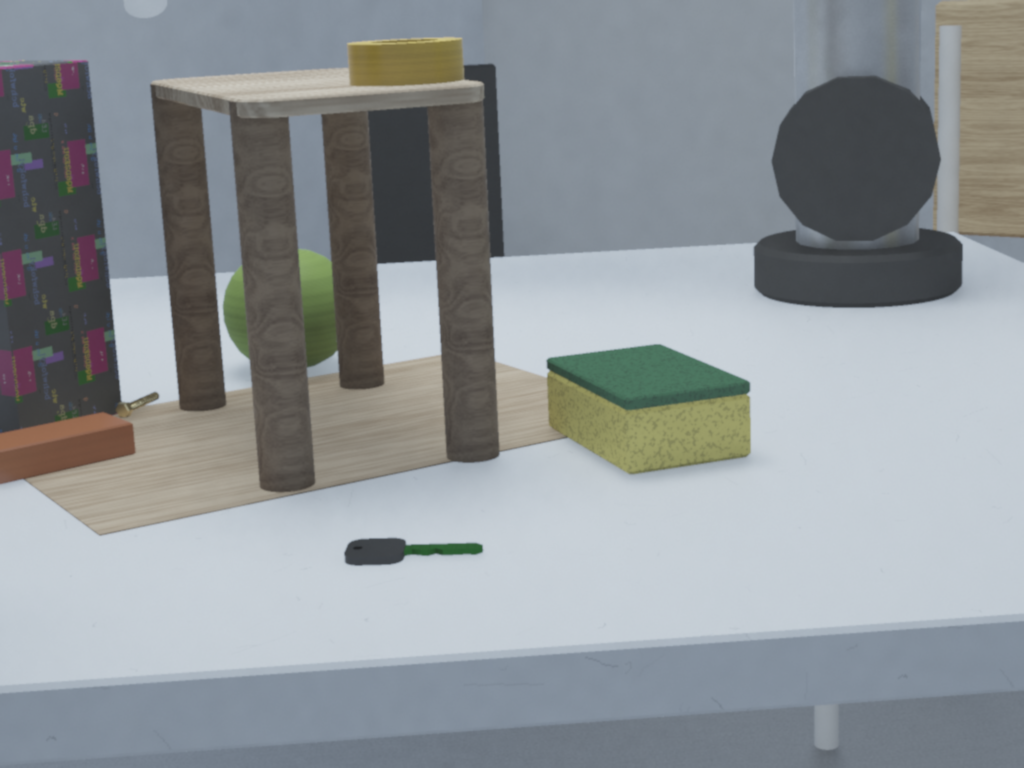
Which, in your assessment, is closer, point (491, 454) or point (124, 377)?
point (491, 454)

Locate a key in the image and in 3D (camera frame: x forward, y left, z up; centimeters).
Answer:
(399, 550), at (70.0, 4.5, -6.7)

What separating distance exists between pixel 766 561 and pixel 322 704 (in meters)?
0.187

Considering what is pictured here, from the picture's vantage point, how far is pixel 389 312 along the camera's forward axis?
1214mm

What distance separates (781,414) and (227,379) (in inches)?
13.22

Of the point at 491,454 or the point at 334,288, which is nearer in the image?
the point at 491,454

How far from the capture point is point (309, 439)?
0.800 m

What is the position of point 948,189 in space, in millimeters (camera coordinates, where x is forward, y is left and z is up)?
(2224, -556, 248)

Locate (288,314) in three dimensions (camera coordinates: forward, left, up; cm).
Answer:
(78.0, 10.0, 3.1)

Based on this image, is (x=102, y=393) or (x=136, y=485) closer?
(x=136, y=485)

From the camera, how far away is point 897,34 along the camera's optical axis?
1145mm

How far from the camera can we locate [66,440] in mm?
847

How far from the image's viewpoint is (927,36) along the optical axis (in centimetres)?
366.0

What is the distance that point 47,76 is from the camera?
2.929 ft

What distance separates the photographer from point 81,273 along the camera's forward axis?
924 millimetres

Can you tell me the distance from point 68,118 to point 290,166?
0.194m

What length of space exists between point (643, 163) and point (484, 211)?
13.151 ft

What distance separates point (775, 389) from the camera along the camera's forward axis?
37.33 inches
